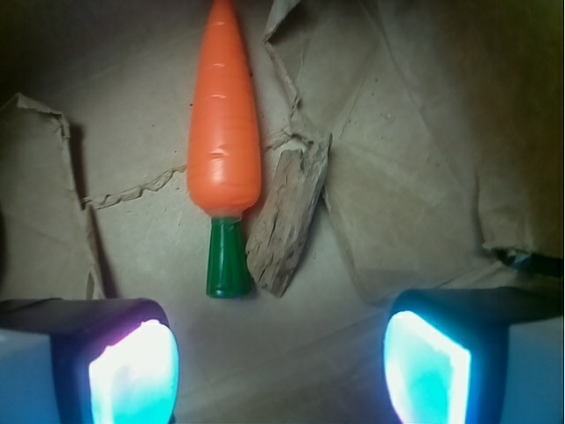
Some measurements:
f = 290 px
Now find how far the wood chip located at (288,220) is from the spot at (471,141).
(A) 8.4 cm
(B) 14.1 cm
A
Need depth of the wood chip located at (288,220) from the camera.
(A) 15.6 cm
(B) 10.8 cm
B
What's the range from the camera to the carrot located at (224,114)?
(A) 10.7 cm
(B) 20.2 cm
A
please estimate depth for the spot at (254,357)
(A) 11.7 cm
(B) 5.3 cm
A
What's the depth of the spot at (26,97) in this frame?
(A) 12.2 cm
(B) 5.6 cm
A
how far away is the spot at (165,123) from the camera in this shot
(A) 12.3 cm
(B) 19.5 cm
A
